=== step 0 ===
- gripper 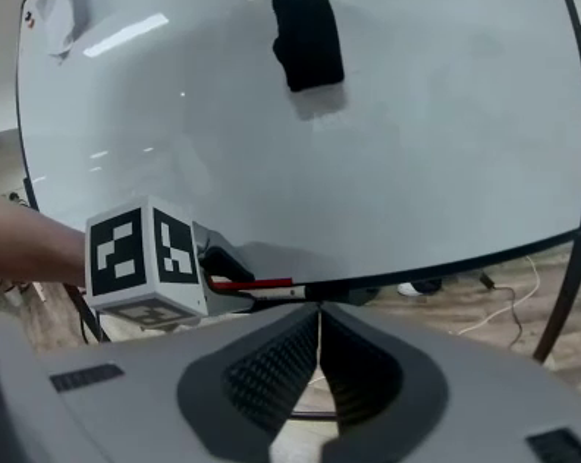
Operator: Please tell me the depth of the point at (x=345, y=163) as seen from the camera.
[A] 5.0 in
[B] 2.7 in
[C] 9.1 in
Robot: [C] 9.1 in
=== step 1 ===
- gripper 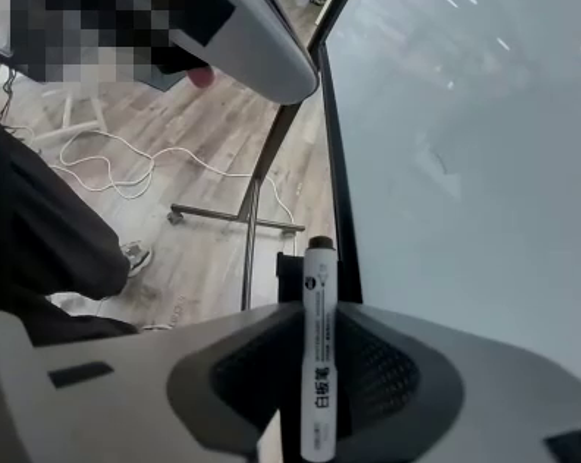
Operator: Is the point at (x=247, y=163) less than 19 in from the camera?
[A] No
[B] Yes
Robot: [A] No
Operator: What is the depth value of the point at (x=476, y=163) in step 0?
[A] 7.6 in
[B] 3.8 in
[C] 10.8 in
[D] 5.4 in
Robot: [A] 7.6 in
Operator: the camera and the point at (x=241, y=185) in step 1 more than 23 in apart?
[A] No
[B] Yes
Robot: [B] Yes
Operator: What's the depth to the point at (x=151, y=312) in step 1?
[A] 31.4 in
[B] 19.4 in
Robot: [A] 31.4 in
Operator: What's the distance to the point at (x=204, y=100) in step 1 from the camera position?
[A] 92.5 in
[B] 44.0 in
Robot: [B] 44.0 in
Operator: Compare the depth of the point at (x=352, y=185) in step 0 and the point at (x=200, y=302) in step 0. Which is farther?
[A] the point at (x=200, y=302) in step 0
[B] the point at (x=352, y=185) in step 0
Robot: [B] the point at (x=352, y=185) in step 0
